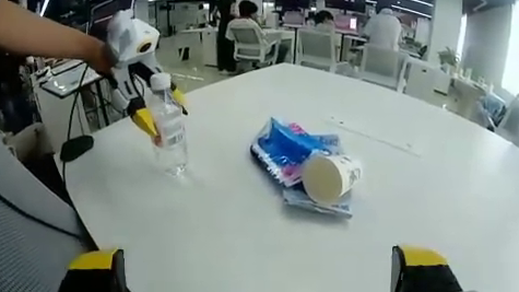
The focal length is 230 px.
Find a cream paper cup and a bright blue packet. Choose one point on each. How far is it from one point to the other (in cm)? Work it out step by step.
Cream paper cup: pixel (329, 175), depth ≈ 30.4 cm
Bright blue packet: pixel (285, 146), depth ≈ 40.6 cm
Offset across the image ≈ 6.5 cm
Depth offset = 40.6 − 30.4 = 10.2 cm
Straight-line distance = √(offset across the image² + depth offset²) = √(6.5² + 10.2²) = 12.1 cm
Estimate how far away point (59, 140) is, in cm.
106.8
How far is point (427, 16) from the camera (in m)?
3.688
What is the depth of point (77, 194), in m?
0.333
